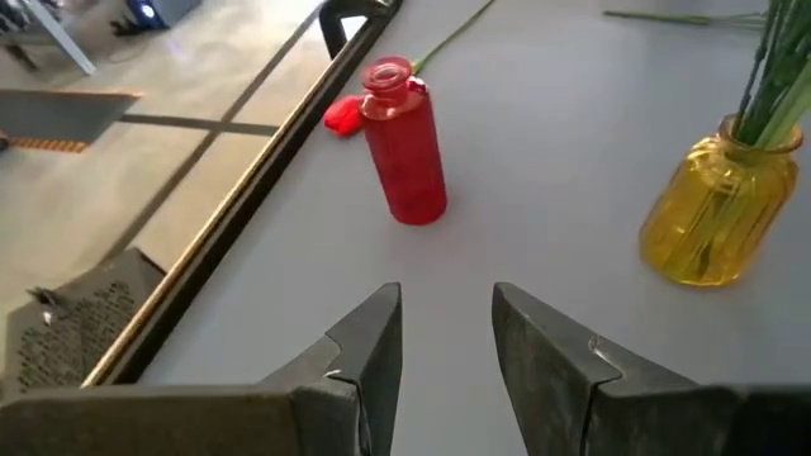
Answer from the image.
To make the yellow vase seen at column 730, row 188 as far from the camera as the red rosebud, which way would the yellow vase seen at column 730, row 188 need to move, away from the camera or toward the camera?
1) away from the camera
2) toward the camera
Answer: 1
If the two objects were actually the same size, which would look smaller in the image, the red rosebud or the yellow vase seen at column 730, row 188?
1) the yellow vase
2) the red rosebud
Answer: 2
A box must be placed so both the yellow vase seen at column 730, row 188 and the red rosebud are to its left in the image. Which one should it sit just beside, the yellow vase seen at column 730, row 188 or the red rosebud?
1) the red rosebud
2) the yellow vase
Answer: 2
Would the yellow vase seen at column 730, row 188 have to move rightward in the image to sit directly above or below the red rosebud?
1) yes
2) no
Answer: 2
